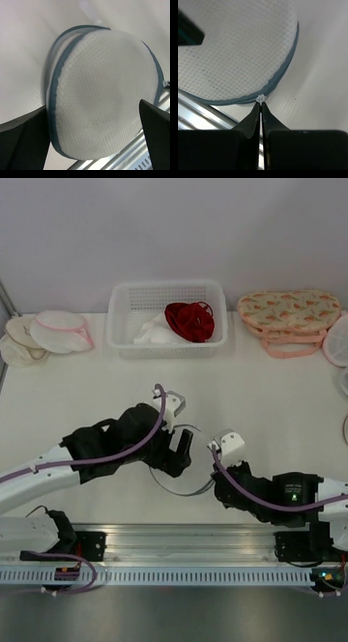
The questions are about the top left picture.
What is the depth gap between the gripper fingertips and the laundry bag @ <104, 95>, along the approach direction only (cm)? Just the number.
0.6
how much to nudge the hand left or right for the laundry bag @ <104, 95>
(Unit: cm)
0.7 to the right
